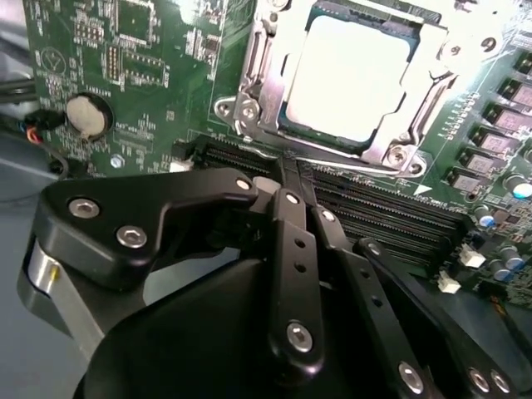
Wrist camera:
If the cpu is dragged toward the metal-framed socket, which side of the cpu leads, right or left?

left

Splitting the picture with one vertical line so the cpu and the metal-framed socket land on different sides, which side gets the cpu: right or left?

right

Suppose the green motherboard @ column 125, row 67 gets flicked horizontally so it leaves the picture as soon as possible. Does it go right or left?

left

